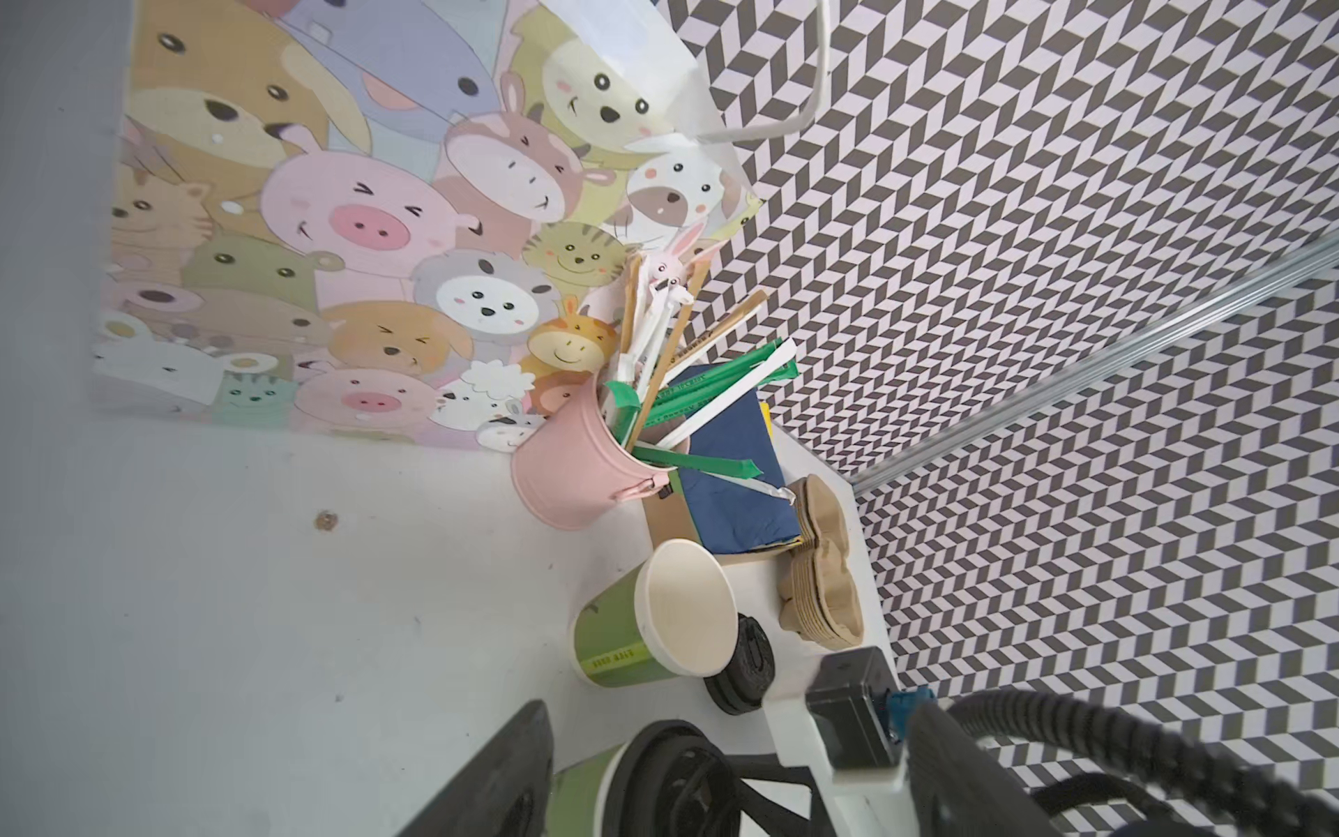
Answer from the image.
would the green paper cup at <657, 629> be more than 30 millimetres across
Reply YES or NO. Answer: YES
Which sits in front relative to the camera, the green paper cup at <657, 629> or the pink bucket? Answer in a sentence. Answer: The nearer one is the green paper cup.
What's the span of the green paper cup at <657, 629> along its longest direction? Answer in a sentence. Answer: It's 121 millimetres long.
